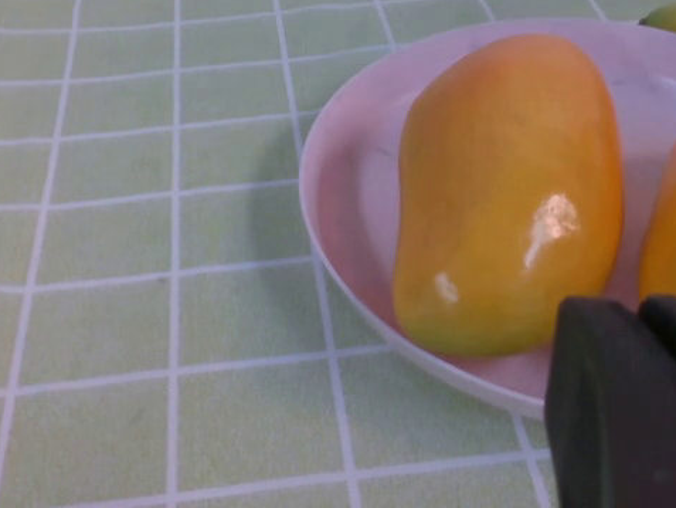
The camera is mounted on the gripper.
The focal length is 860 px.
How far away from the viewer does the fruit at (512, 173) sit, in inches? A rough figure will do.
Around 9 in.
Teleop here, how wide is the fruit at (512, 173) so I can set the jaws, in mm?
Around 63 mm.
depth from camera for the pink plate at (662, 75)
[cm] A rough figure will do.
Around 34 cm.
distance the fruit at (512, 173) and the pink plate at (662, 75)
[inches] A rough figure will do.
Around 6 in.
